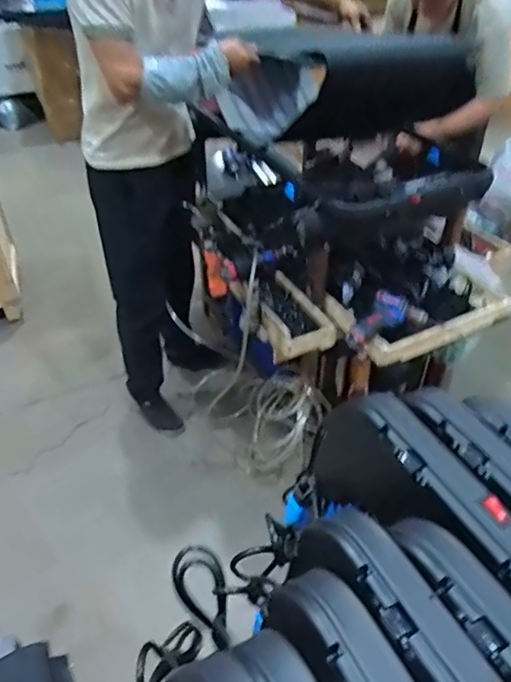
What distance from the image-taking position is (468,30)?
1.614 m

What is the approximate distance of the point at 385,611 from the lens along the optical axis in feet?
1.341

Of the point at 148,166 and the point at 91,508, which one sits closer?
the point at 148,166

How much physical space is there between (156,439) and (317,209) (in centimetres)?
101.4

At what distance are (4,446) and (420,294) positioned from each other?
56.87 inches

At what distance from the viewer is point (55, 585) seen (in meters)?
1.560

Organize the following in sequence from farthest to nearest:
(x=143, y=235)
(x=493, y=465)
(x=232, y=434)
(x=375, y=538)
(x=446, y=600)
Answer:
1. (x=232, y=434)
2. (x=143, y=235)
3. (x=493, y=465)
4. (x=375, y=538)
5. (x=446, y=600)

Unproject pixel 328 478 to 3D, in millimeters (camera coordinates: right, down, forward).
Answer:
(92, 174, 675)

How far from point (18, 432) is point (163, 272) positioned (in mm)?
770

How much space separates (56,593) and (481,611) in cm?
145.9

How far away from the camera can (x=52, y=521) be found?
167.8 centimetres

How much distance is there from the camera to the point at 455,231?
5.063 feet

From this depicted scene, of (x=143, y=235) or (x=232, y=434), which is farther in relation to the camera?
(x=232, y=434)

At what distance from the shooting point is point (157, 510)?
1709mm

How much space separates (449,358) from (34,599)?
1485mm

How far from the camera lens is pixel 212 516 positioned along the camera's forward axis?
5.526 ft

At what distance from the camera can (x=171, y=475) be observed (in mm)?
1778

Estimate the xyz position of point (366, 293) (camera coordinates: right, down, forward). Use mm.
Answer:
(320, -137, 1535)

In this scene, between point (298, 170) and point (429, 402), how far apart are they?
5.466 ft

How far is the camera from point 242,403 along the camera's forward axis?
1.882 metres

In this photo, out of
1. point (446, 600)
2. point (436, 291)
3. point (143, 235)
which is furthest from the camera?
point (143, 235)

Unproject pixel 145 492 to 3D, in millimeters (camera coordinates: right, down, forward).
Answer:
(-360, 494, 1747)

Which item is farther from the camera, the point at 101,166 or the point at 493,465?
the point at 101,166
